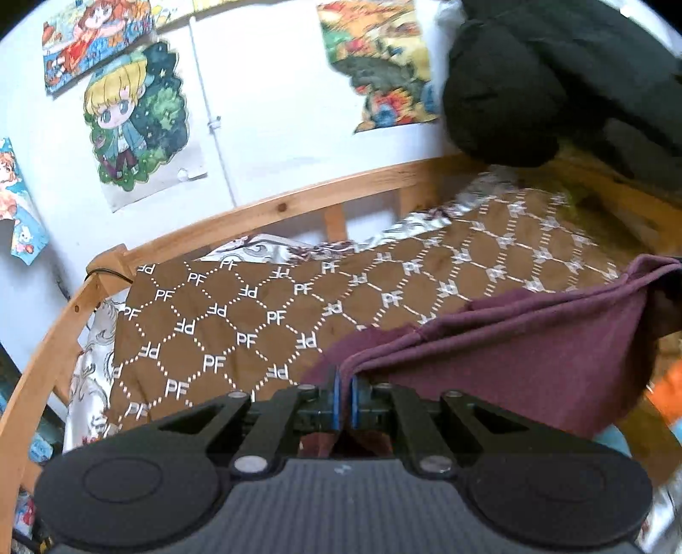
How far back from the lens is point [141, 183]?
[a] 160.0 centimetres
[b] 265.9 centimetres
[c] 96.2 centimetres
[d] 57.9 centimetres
d
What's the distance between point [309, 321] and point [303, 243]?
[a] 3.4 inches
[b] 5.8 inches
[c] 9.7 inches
c
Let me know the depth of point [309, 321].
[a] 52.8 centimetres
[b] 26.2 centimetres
a
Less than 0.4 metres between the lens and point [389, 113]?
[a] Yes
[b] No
b
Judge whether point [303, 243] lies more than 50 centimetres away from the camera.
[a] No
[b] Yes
b
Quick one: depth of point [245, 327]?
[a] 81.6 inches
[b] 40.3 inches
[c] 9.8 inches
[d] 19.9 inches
d
